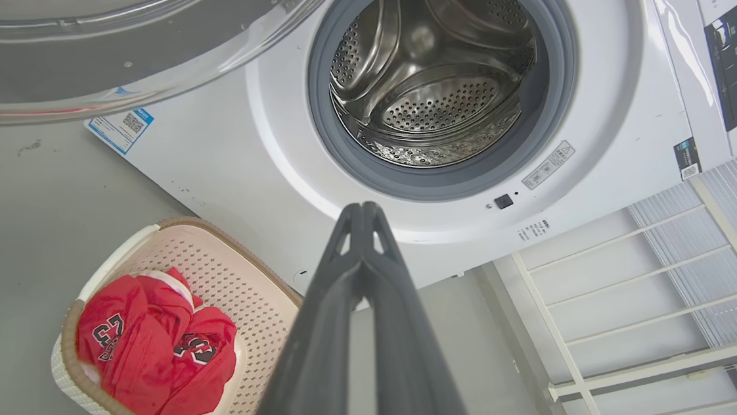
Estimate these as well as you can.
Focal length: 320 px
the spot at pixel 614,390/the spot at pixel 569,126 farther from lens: spot at pixel 614,390
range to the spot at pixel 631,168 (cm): 43.9
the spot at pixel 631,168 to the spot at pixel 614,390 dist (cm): 175.2
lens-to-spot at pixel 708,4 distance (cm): 32.1
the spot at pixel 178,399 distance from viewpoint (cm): 41.0
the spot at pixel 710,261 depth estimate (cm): 140.5
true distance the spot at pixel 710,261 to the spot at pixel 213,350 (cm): 199.6
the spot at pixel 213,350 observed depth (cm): 45.9
